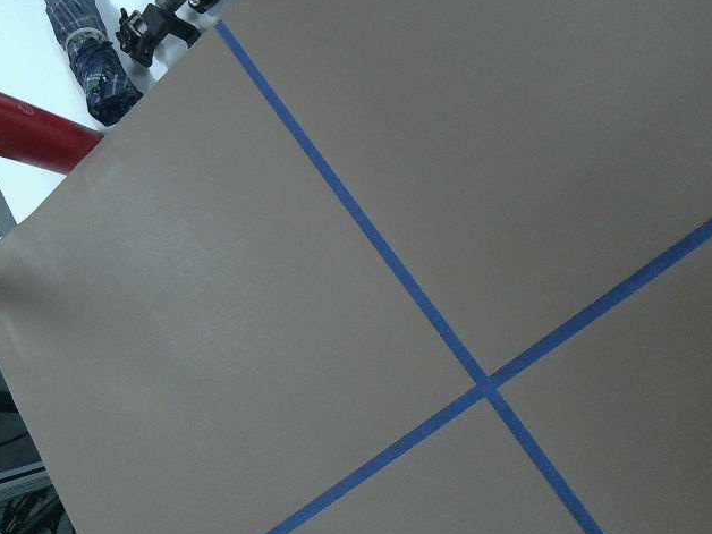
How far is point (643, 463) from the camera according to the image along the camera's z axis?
34.4 centimetres

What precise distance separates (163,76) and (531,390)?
16.86 inches

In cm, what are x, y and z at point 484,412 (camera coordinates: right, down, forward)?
(9.3, 10.5, 38.1)

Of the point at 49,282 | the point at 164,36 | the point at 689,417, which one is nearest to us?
the point at 689,417

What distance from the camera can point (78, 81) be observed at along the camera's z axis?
2.025 ft

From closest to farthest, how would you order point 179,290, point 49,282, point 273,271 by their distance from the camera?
point 273,271
point 179,290
point 49,282

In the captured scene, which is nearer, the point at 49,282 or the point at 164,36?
the point at 49,282

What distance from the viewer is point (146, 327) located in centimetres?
48.8

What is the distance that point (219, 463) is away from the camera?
17.78 inches

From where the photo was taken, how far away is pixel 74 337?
517 millimetres

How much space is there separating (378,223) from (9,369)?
0.419m

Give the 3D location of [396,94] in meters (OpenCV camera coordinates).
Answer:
(0.032, -0.138, 0.423)

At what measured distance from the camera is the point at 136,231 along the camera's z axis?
501 mm

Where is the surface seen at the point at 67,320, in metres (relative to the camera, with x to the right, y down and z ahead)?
(-0.285, 0.053, 0.522)

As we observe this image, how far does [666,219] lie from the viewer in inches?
13.82

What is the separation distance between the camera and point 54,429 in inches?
20.32

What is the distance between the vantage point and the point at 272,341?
17.45 inches

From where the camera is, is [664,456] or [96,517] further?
[96,517]

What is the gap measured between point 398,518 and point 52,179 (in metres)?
0.564

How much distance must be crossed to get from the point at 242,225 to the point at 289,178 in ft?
0.194

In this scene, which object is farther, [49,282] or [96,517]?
[49,282]

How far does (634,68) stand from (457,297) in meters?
0.201

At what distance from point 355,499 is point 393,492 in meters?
0.032
